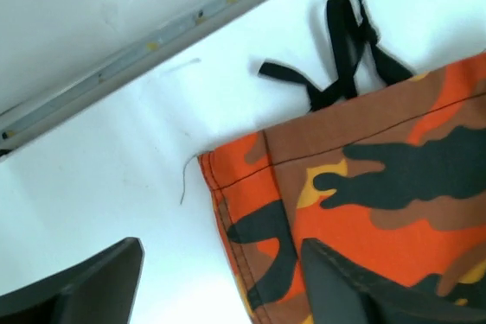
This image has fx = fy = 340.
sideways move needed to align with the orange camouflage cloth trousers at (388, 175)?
right 10.2 centimeters
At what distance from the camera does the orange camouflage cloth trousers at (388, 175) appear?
20.6 centimeters
